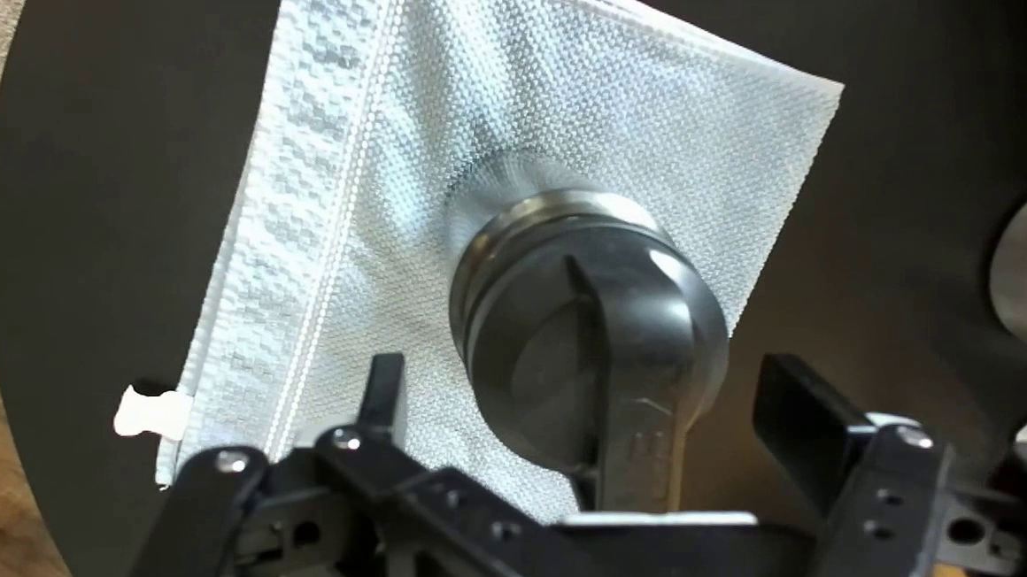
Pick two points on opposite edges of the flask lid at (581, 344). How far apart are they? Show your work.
Physical size: about 8.9 cm
Endpoints: (537, 464), (634, 204)
Size in the image = sqrt((634 - 537)^2 + (464 - 204)^2) = 278 px
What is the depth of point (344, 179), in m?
0.401
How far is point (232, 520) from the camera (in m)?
0.094
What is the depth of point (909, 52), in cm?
39.4
